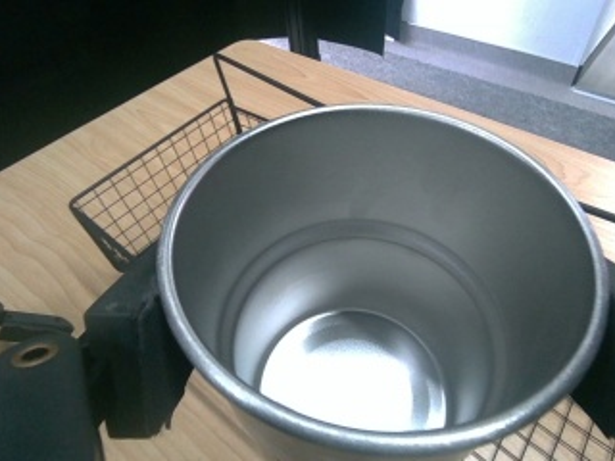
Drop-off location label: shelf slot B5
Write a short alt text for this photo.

Empty metal container in a wire basket

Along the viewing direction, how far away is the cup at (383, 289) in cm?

12.7

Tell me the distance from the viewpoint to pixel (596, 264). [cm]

6.7

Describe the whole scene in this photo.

An empty, silver-coloured metal container stands in a black wire basket on a light wood-grain surface, seen from above. Black gripper parts are visible at the sides. Behind the table there is a grey carpeted floor and a pale wall.

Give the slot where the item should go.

Slot B5

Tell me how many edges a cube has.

A cube has 12 edges.

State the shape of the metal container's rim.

The rim is round.

